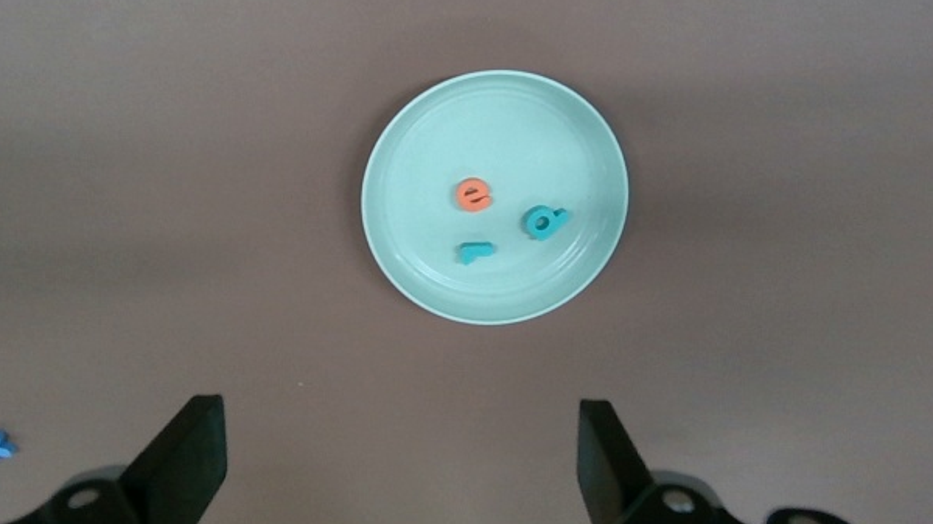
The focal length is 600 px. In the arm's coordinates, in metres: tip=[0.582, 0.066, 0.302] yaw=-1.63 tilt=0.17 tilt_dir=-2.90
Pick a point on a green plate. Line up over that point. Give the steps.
Green plate: pixel (412, 168)
Where the gripper would land: (407, 163)
Gap right in the image ≈ 0.003 m
Gap up in the image ≈ -0.005 m
Image right, in the arm's axes = (cos(yaw), sin(yaw)) = (cos(-1.63), sin(-1.63)) = (-0.059, -0.998)
Image up, in the arm's axes = (-sin(yaw), cos(yaw)) = (0.998, -0.059)
Move = gap right × image right + gap up × image up = 0.003 × (-0.059, -0.998) + (-0.005) × (0.998, -0.059) = (-0.005, -0.003) m
Target = tip + move = (0.582, 0.066) + (-0.005, -0.003) = (0.577, 0.063) m
Distance to move = √((-0.005)² + (-0.003)²) = 0.006 m
Lined up to begin with (within 0.02 m)? 0.006 < 0.02, so yes
